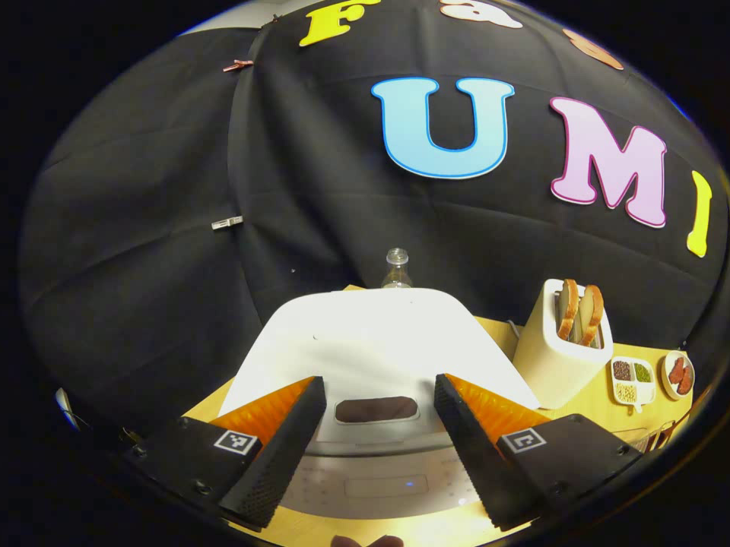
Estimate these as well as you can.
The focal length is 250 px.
**Question:** Who is nearer to the camera, the surface at x=548, y=299 or the surface at x=264, y=131?
**Answer:** the surface at x=548, y=299

**Question:** Distance from camera: which is greater, the surface at x=243, y=191 or the surface at x=235, y=305?
**Answer:** the surface at x=235, y=305

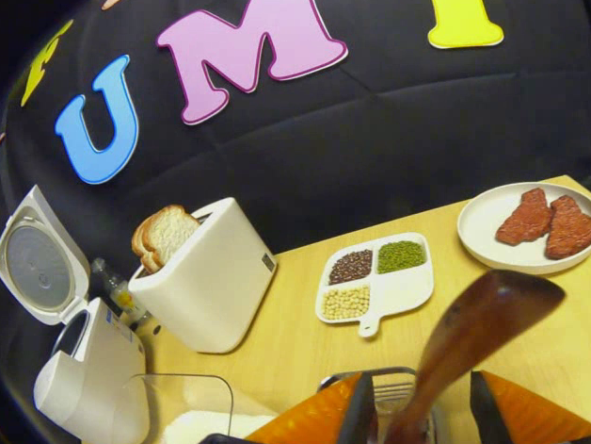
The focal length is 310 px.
**Question:** Who is nearer to the camera, the surface at x=402, y=147 or the surface at x=571, y=371?
**Answer:** the surface at x=571, y=371

**Question:** Distance from camera: which is greater, the surface at x=493, y=46 or the surface at x=573, y=307?
**Answer:** the surface at x=493, y=46

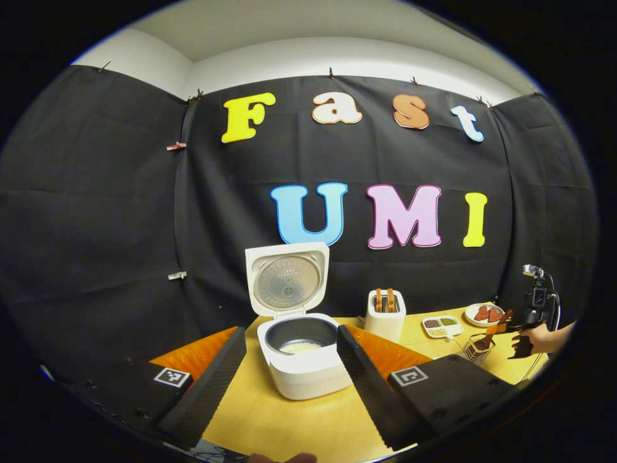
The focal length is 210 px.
**Question:** Who is nearer to the camera, the surface at x=217, y=308 or the surface at x=395, y=205?
**Answer:** the surface at x=395, y=205

**Question:** Distance from camera: which is greater, the surface at x=114, y=215 or the surface at x=216, y=181?
**Answer:** the surface at x=216, y=181

